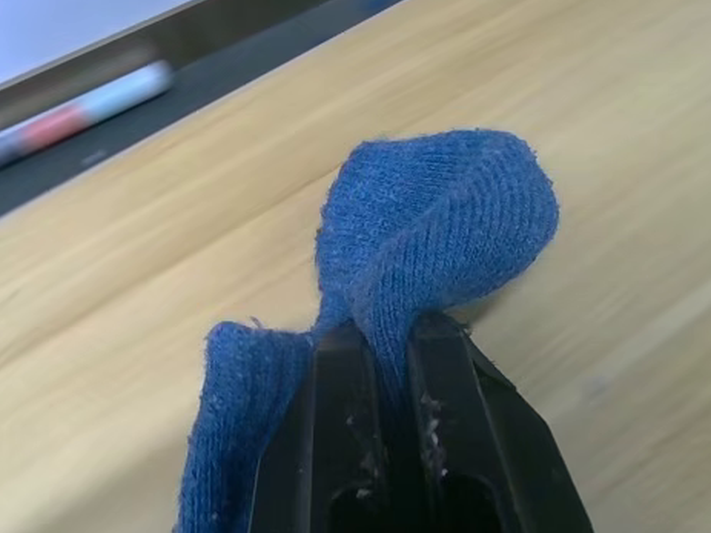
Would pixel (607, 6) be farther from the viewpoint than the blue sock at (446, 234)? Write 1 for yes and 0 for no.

1

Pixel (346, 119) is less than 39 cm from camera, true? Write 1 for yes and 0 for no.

1

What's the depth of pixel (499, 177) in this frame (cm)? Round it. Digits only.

10

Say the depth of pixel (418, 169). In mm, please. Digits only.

117

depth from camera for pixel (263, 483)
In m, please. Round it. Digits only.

0.07

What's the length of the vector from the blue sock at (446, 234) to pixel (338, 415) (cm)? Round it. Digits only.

4

